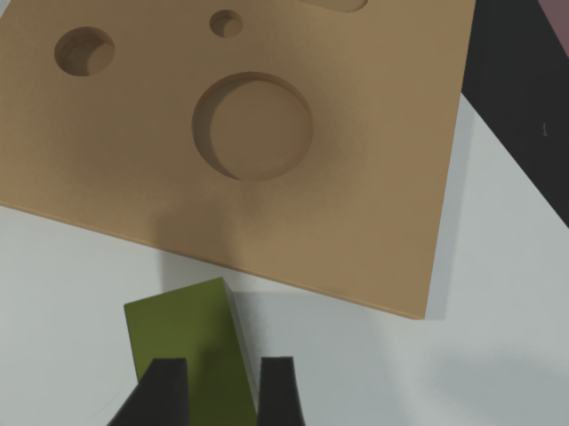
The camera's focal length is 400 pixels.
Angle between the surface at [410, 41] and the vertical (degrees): 90 deg
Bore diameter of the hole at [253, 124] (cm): 5.2 centimeters
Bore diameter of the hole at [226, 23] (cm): 1.6 centimeters
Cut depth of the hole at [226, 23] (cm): 0.6 centimeters
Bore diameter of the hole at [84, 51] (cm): 2.5 centimeters
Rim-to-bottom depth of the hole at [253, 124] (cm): 0.7 centimeters
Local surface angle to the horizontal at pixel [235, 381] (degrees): 0 deg
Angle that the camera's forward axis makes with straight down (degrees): 16 deg
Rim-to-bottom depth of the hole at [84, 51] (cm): 1.0 centimeters
